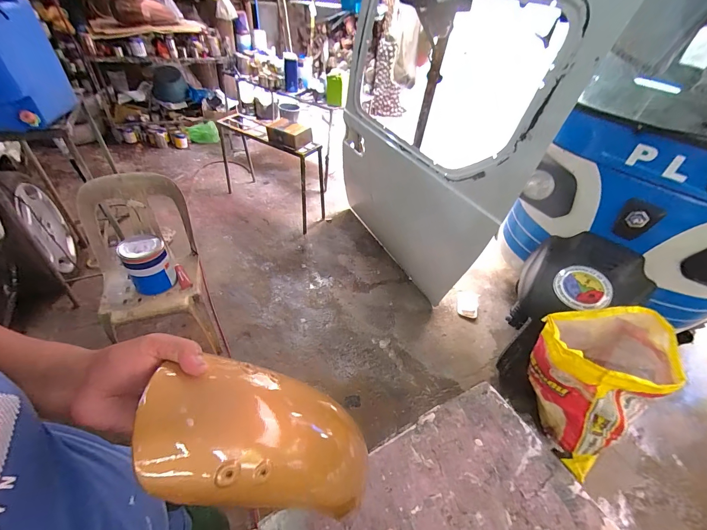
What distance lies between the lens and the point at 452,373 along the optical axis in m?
1.600

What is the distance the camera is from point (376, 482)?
0.618 meters

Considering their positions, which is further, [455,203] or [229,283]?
[229,283]

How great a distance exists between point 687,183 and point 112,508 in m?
1.626

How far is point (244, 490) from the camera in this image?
11.01 inches

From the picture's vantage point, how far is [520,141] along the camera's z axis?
42.19 inches

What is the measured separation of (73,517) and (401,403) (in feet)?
4.349

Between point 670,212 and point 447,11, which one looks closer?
point 670,212

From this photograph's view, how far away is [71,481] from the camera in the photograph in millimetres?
272

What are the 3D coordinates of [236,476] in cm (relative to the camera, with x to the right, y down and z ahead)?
(-10.2, 18.5, 27.4)

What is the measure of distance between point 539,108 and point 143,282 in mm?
1636

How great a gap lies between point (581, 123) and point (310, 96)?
174.0cm

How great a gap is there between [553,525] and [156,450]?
0.718 m

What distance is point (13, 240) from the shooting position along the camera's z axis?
52.75 inches

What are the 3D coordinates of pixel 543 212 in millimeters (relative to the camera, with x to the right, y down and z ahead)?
(853, -235, 1401)

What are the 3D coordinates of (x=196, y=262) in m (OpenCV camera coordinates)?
(-0.702, -0.013, 1.391)

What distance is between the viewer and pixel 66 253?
167.3cm

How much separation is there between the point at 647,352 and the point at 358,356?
1.151 m

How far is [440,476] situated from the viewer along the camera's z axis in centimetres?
63.5

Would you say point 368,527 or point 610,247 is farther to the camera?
point 610,247

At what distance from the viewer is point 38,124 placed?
1100 millimetres

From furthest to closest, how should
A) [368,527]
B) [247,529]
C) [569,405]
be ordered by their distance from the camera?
[569,405] > [247,529] > [368,527]

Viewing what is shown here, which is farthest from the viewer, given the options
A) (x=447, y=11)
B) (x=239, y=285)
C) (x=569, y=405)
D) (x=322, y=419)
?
(x=239, y=285)
